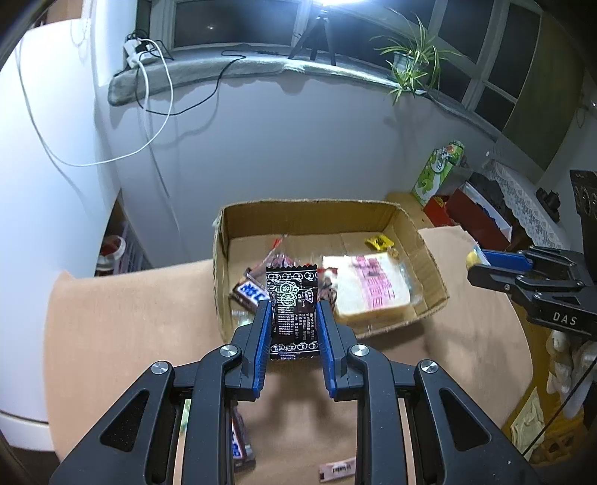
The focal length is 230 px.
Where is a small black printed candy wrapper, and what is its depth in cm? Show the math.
Pixel: (291, 287)
Edge pixels: (291, 266), (295, 359)
Size in pixels = √((295 − 291)² + (359 − 266)²) = 93 px
Actual size ≈ 5.1 cm
Depth = focal length × actual size / size in pixels = 230 × 5.1 / 93 = 12.6 cm
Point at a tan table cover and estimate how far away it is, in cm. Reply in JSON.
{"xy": [108, 327], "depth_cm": 19.8}
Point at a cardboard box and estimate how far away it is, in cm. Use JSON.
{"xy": [318, 228], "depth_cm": 32.0}
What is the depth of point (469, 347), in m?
0.25
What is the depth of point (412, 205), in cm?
85.9
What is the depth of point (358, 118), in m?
0.57
